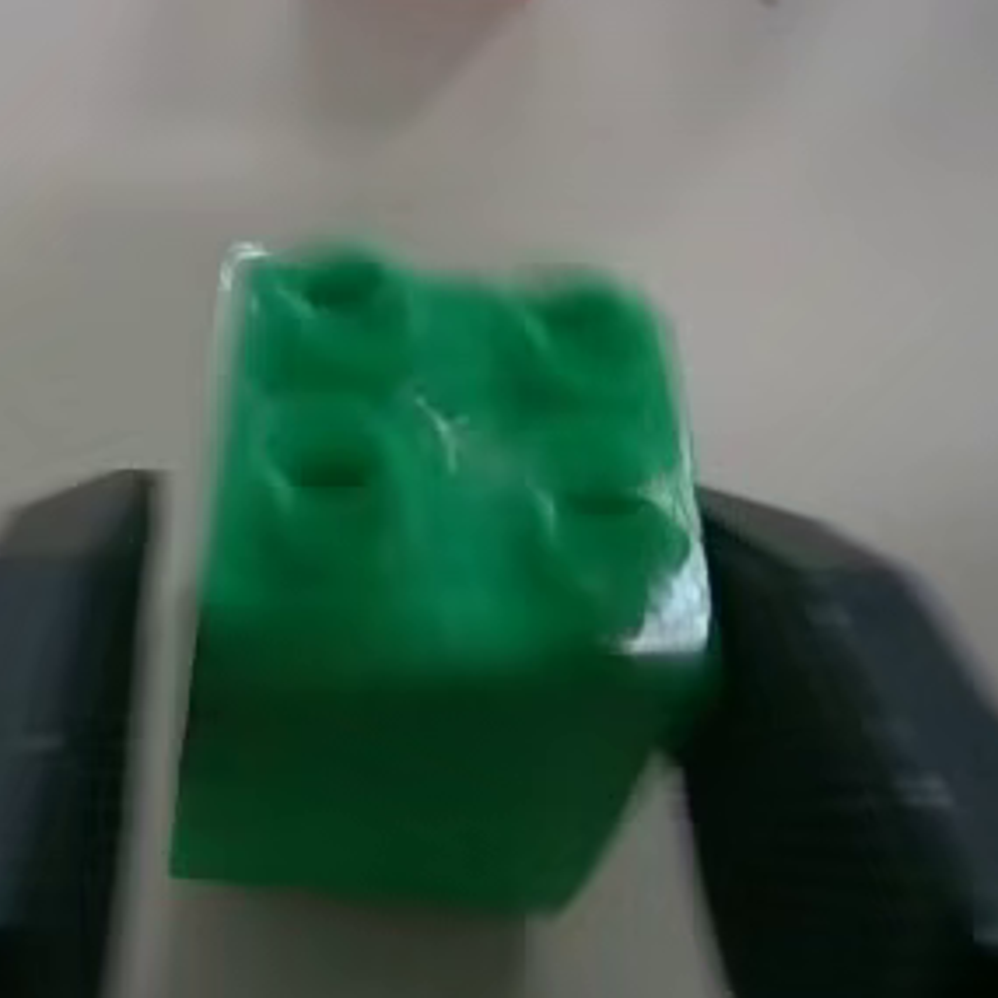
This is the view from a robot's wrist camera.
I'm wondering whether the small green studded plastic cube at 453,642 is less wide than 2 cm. Nope.
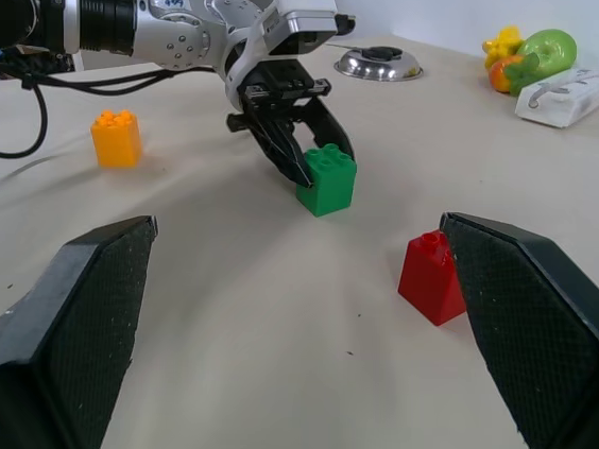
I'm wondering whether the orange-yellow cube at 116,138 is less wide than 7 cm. Yep.
